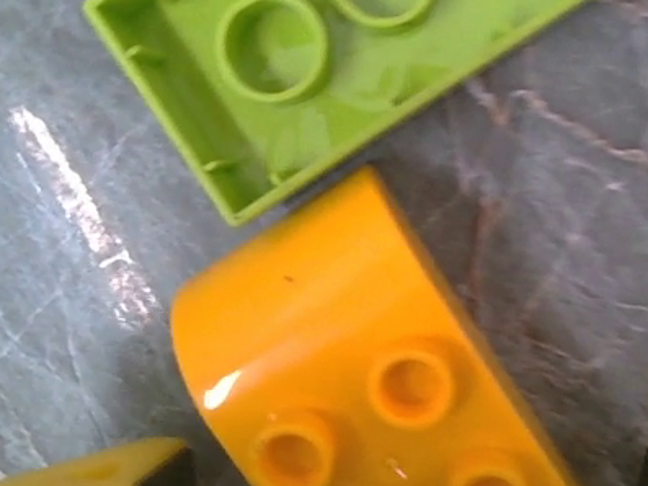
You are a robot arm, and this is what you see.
Input: Regarding the picture, is the rounded orange lego seen at column 394, row 447 down or up from the upturned green lego seen at column 377, row 23?
Output: Down
Input: Advancing 4 cm: do the gripper fingertips stop short of the upturned green lego seen at column 377, row 23?
Output: No
